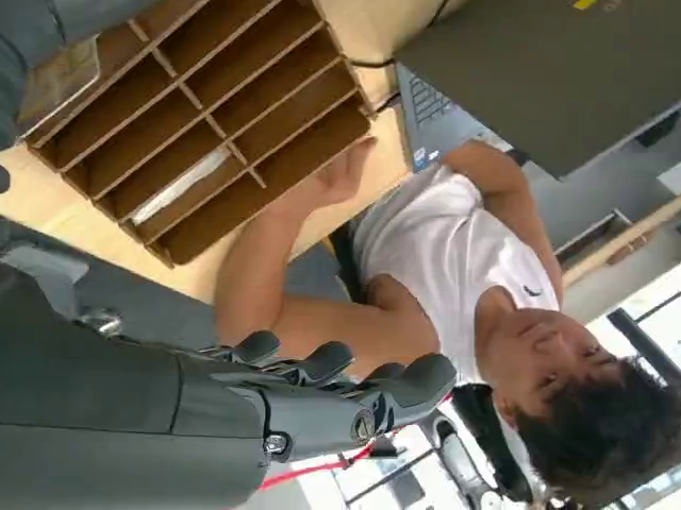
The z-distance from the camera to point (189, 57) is 0.296 meters.
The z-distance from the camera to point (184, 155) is 0.330 meters.
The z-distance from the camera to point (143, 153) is 0.310 meters.
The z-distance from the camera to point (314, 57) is 0.326 meters.
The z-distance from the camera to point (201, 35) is 0.300 meters.
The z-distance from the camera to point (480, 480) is 1.719 meters.
